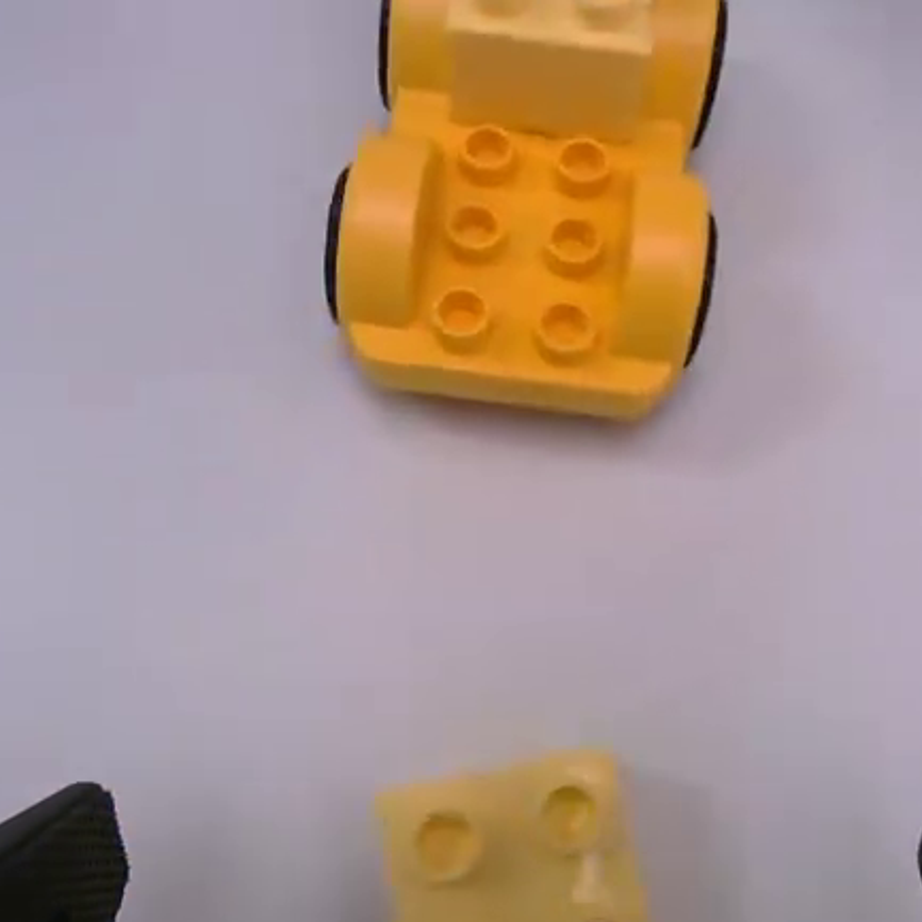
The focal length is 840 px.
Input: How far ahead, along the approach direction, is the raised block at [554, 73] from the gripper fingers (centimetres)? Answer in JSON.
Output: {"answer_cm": 8.0}
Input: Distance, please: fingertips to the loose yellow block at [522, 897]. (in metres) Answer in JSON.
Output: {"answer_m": 0.017}
